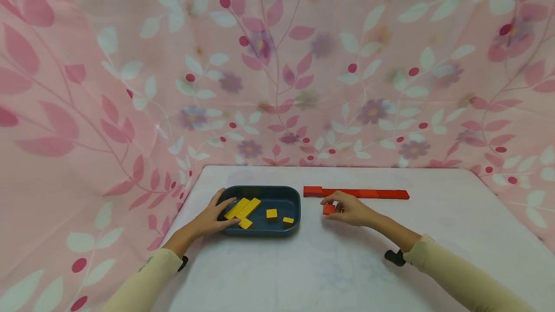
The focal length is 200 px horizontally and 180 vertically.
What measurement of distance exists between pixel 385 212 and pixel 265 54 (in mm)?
579

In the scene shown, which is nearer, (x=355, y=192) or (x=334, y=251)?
(x=334, y=251)

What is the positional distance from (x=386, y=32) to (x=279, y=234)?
0.624 meters

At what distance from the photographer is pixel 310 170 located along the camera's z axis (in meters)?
0.770

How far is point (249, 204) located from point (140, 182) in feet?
0.994

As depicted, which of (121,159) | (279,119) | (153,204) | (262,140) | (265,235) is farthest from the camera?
(262,140)

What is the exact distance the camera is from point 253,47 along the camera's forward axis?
50.9cm

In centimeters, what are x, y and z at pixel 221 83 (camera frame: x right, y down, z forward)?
(-16.8, -23.6, 59.0)

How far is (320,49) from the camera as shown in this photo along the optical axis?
0.506 meters

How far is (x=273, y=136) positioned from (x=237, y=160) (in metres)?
0.198

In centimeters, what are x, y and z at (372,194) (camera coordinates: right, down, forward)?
(29.6, 13.4, 64.0)

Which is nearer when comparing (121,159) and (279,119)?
(121,159)

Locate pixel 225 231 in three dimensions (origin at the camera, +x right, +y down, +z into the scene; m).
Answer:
(-0.153, 0.240, 0.580)

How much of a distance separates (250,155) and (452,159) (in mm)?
732

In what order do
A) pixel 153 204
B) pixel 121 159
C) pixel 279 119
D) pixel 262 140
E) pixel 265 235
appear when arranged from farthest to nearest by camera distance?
1. pixel 262 140
2. pixel 279 119
3. pixel 265 235
4. pixel 153 204
5. pixel 121 159

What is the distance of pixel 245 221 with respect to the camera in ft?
1.844

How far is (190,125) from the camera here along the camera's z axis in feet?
2.232

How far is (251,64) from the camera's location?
538 mm

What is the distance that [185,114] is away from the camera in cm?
65.0

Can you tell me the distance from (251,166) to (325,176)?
0.293 metres

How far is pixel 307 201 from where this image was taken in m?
0.644

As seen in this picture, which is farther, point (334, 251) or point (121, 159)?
point (334, 251)

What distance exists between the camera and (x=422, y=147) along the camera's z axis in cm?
68.8
